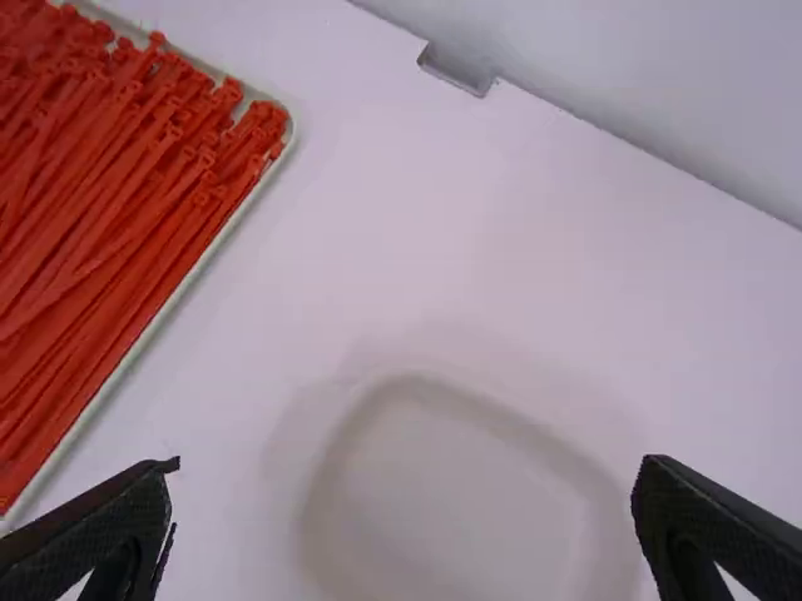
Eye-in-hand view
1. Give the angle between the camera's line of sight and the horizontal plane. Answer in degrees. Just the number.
67
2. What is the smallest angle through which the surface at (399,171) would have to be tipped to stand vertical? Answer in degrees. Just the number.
90
